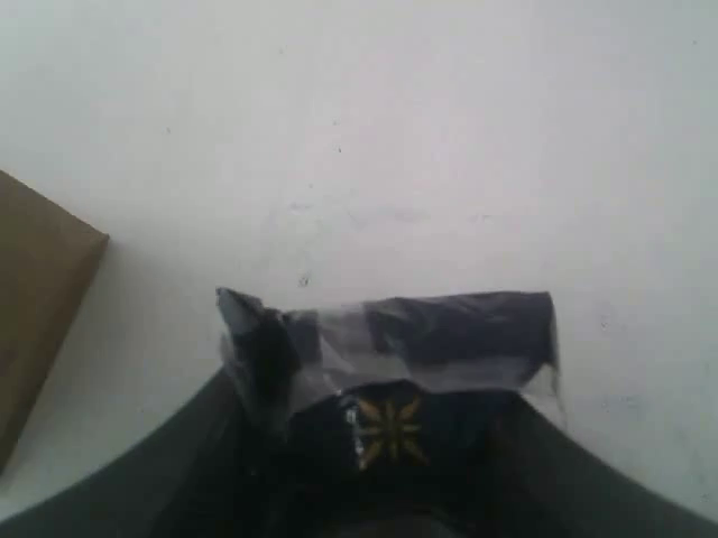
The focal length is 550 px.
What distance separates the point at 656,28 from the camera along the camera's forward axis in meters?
0.436

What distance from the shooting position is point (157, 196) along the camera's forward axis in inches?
14.32

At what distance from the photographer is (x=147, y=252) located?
34.7 cm

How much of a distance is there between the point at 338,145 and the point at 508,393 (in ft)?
1.006

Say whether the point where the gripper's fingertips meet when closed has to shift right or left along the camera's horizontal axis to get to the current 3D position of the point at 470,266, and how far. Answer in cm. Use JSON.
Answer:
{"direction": "right", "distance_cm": 7.2}

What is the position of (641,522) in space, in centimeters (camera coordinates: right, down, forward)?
(3.2, 3.1, 6.2)

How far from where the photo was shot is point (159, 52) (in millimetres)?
416

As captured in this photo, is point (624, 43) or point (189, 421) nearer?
point (189, 421)

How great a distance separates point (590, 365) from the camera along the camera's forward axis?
0.321 meters

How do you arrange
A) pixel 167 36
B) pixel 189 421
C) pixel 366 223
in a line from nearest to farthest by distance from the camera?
pixel 189 421
pixel 366 223
pixel 167 36

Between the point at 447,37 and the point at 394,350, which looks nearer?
the point at 394,350

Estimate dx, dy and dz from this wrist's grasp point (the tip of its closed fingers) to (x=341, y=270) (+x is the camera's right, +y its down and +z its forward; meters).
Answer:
(-0.009, -0.016, 0.224)

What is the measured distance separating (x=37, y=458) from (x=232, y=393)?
263mm

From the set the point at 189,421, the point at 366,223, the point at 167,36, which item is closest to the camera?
the point at 189,421

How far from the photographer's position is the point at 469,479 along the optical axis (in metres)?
0.091

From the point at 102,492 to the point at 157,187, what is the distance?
1.063 ft

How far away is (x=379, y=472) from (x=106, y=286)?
0.292 meters

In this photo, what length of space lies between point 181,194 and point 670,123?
1.128ft

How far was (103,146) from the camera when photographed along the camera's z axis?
1.246 ft

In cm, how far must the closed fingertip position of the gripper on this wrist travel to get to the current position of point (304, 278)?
22.4

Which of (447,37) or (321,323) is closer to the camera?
(321,323)

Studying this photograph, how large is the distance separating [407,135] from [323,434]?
32.1 centimetres

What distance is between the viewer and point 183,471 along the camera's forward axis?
0.073 meters

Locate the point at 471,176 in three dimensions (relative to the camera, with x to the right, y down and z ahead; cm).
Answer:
(7.8, -4.7, 37.6)

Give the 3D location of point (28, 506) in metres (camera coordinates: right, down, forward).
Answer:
(-0.168, 0.134, 0.284)

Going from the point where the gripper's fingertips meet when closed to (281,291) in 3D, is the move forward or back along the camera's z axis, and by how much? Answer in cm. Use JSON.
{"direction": "forward", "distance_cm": 21.7}

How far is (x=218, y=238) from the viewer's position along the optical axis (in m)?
0.352
